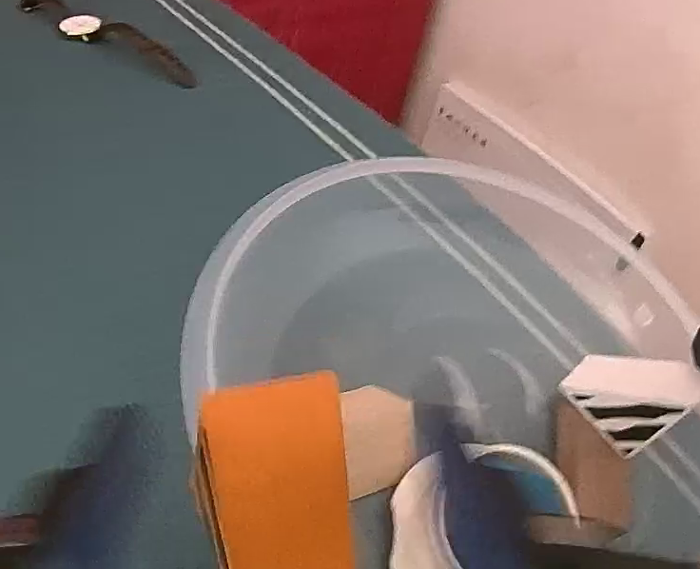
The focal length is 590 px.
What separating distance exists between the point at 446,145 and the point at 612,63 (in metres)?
0.333

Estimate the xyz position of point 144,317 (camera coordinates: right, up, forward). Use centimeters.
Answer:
(-7.7, -1.3, 21.1)

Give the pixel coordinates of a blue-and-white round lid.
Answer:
(439,548)

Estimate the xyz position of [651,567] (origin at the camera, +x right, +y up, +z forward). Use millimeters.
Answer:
(45, -41, 71)

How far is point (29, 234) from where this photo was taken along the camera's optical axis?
0.222 meters

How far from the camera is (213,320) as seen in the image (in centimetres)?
17.6

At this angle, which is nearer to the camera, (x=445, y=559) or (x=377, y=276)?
(x=445, y=559)

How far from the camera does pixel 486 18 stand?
31.56 inches

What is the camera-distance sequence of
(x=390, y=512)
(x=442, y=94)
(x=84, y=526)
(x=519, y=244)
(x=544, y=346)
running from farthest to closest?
(x=442, y=94) > (x=519, y=244) > (x=544, y=346) > (x=390, y=512) > (x=84, y=526)

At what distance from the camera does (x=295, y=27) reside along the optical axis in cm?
68.4

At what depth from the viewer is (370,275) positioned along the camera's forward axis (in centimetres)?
25.3

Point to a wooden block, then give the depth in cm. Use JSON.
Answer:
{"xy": [373, 443], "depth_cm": 18.4}

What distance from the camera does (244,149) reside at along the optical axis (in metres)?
0.295

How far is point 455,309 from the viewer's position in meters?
0.255

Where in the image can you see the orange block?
(278, 500)

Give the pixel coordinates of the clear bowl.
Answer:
(477, 186)

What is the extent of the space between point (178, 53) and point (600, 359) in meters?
0.307

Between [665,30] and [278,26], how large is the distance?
1.600 ft

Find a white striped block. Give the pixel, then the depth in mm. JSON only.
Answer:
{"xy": [630, 405], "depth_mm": 198}

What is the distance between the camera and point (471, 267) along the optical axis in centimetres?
27.4

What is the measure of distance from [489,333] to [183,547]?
154mm

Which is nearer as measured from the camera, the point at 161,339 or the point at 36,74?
the point at 161,339

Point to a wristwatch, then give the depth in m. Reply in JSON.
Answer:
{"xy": [102, 30], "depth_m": 0.334}
